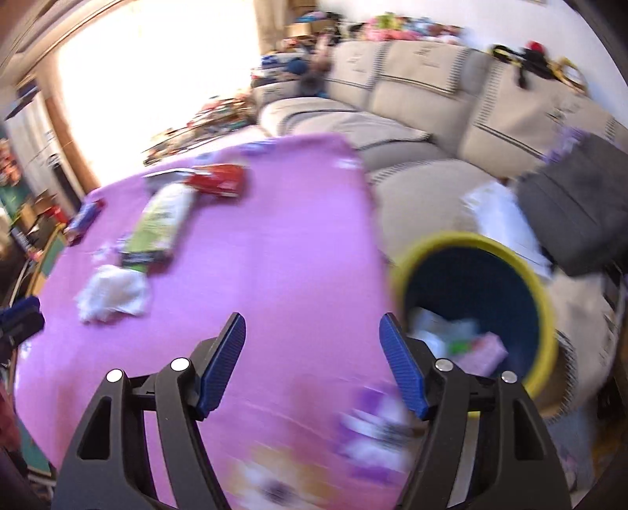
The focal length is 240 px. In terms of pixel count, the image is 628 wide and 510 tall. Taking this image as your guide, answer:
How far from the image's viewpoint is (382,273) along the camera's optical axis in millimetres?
207

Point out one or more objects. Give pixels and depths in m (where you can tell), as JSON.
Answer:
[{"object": "bin", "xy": [543, 309]}, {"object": "beige sofa", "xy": [412, 98], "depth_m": 1.008}]

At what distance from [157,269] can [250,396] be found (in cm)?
17.8

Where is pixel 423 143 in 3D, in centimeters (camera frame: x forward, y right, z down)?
(92.6, 50.8, -51.3)

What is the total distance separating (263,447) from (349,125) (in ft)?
3.921

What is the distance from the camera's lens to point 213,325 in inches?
7.24

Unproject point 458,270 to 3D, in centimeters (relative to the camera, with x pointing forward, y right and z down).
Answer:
(30.0, 21.1, 2.0)

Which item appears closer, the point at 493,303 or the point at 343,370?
the point at 343,370

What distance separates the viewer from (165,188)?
315 millimetres

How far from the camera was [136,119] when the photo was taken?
1.804 m

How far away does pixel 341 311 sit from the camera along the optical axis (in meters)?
0.183

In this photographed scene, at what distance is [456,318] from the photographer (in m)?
0.353

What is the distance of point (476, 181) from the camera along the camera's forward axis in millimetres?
697

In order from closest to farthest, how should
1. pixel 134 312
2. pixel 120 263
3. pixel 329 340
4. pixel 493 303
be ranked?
pixel 329 340 → pixel 134 312 → pixel 120 263 → pixel 493 303

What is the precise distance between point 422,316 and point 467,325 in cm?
8.8

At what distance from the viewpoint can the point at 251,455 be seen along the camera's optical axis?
0.115 metres

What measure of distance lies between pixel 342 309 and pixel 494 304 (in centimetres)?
27.4
